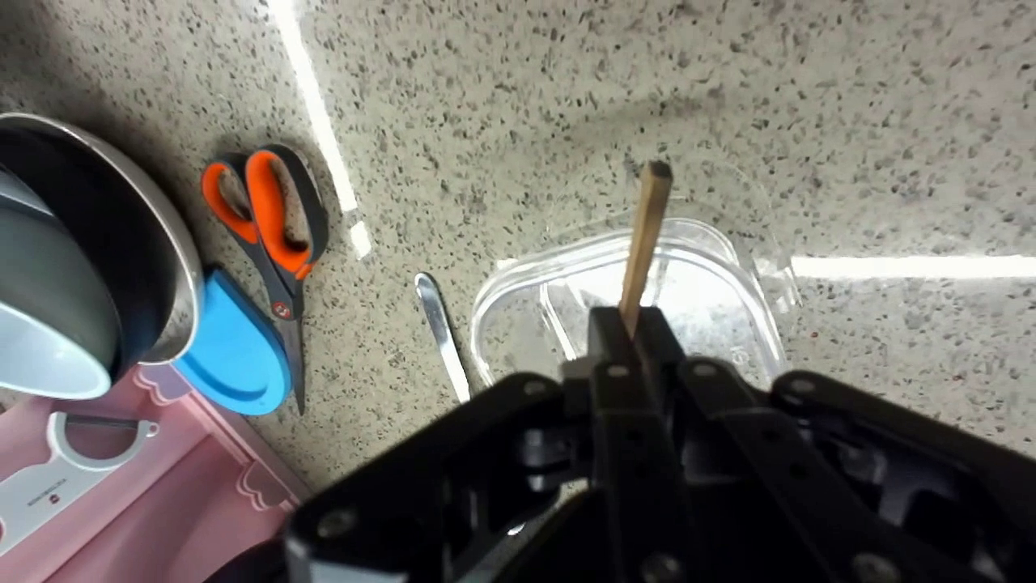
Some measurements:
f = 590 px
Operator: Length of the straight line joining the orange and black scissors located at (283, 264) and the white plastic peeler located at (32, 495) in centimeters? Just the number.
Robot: 21.4
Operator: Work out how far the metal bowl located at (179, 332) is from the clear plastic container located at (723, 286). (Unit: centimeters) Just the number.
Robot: 34.8
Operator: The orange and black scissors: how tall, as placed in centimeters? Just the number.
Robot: 1.6
